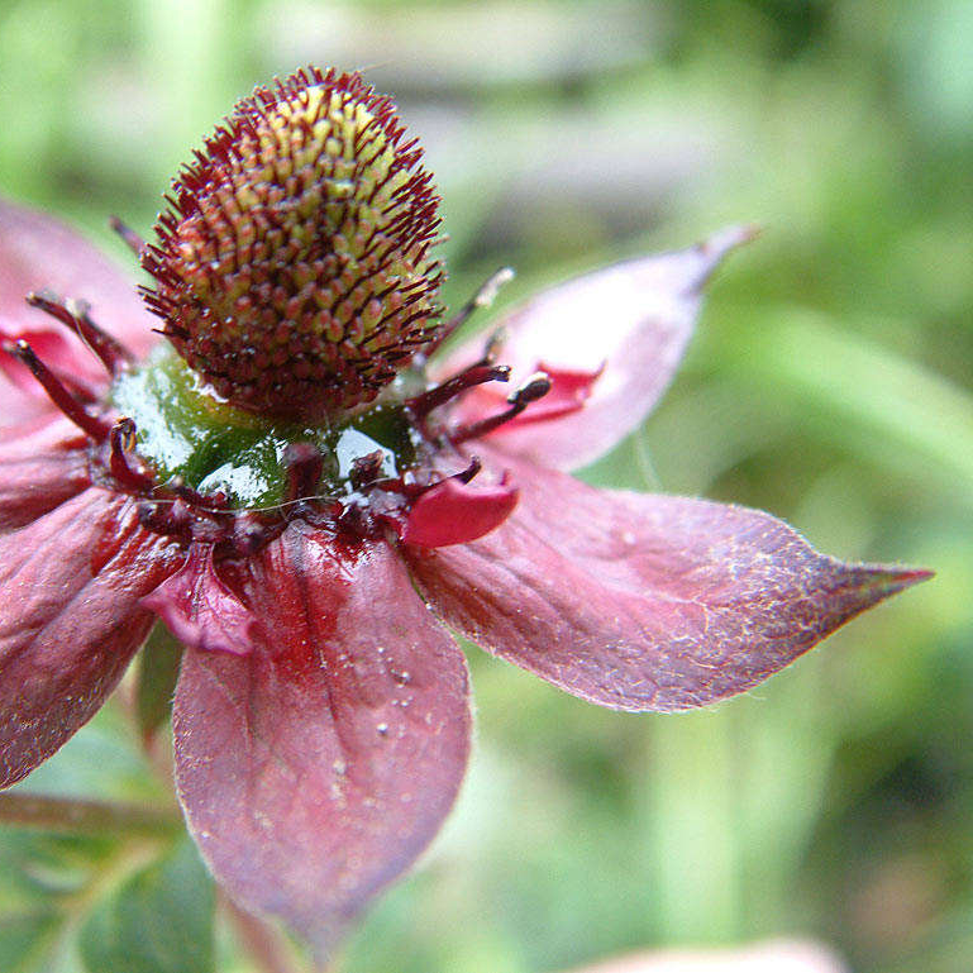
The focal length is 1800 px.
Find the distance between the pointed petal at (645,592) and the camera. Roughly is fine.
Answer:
About 4 cm
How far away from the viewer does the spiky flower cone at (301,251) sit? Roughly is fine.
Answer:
About 4 cm
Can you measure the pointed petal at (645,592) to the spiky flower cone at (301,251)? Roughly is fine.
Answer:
About 1 cm
